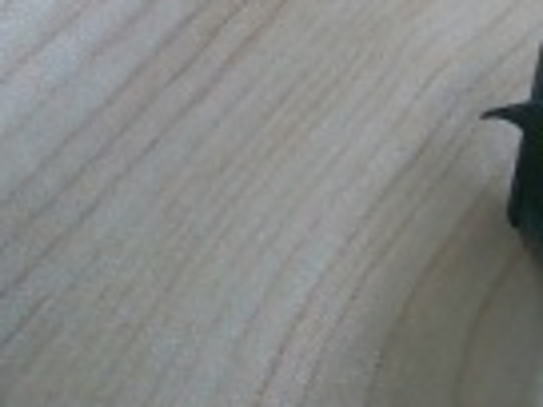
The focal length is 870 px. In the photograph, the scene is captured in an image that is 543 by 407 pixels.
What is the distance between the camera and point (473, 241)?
0.11m

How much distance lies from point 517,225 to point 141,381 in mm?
47

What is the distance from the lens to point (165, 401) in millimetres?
96

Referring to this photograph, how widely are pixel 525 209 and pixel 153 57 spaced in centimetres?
4.7

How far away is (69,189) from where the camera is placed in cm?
10.1

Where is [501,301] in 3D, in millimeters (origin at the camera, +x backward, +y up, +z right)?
(-106, -11, 25)

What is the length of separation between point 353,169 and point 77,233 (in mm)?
34

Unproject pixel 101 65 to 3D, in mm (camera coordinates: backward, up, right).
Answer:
(-106, 17, -21)

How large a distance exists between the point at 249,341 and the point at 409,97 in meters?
0.04

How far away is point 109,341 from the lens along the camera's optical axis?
0.10m

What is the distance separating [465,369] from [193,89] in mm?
44

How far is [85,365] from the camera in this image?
3.75 inches

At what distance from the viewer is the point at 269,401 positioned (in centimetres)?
9.8

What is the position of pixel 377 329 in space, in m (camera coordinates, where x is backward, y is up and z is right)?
(-0.102, -0.014, 0.011)

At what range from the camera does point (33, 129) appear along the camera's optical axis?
0.10 meters

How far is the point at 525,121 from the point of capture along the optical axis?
9.3 cm

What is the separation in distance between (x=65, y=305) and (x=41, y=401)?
0.01 meters

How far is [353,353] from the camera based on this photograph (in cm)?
10.1
